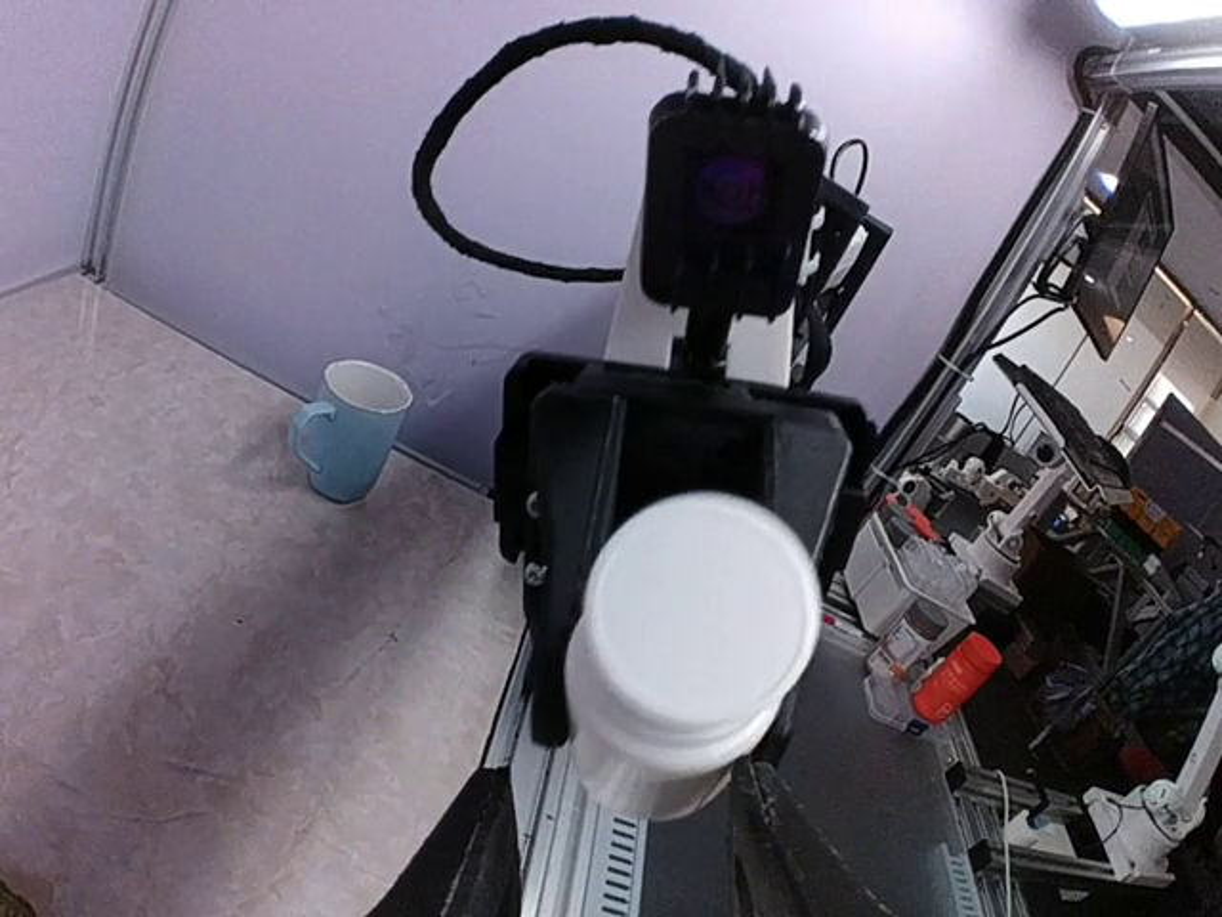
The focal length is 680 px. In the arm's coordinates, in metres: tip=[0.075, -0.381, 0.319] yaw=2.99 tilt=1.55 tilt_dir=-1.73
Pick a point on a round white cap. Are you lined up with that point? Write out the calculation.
Round white cap: pixel (701, 593)
Spot straight below the gripper: (621, 793)
Offset right in the image ≈ -0.008 m (measured in the arm's xy plane; from this camera angle, the point appears right of the landing spot)
Offset up in the image ≈ 0.004 m
Image right, in the arm's axes = (cos(yaw), sin(yaw)) = (cos(2.99), sin(2.99)) = (-0.989, 0.151)
Image up, in the arm's axes = (-sin(yaw), cos(yaw)) = (-0.151, -0.989)
Move = offset right * image right + offset up * image up = -0.008 * (-0.989, 0.151) + 0.004 * (-0.151, -0.989) = (0.007, -0.005) m
New position = tip + move = (0.075, -0.381) + (0.007, -0.005) = (0.082, -0.386) m
Distance to move = sqrt(0.007^2 + (-0.005)^2) = 0.009 m
Lined up (within 0.02 m)? 0.009 < 0.02, so yes
